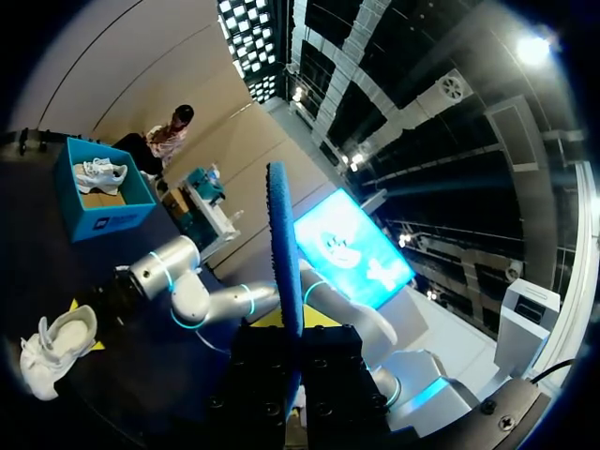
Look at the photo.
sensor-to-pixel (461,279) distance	4.77 m.
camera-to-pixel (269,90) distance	5.96 m.
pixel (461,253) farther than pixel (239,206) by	1.97 m.
